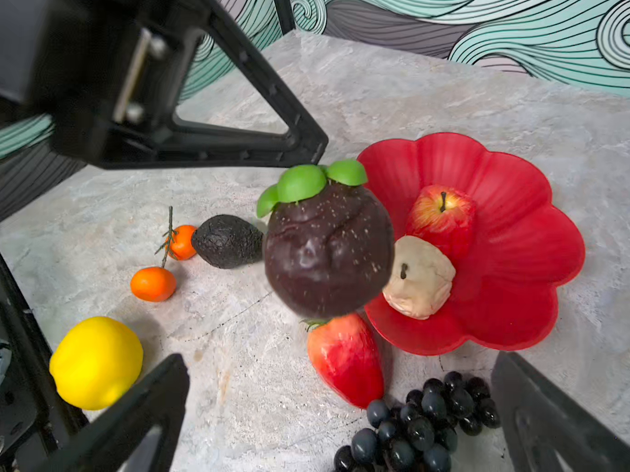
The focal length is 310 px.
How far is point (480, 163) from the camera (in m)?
0.37
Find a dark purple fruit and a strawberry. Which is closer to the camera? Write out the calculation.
Dark purple fruit: pixel (327, 250), depth ≈ 11.3 cm
Strawberry: pixel (347, 358), depth ≈ 25.0 cm
Compare the depths: 11.3 < 25.0
Closer: dark purple fruit
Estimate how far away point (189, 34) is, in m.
0.10
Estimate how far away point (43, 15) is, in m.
0.06
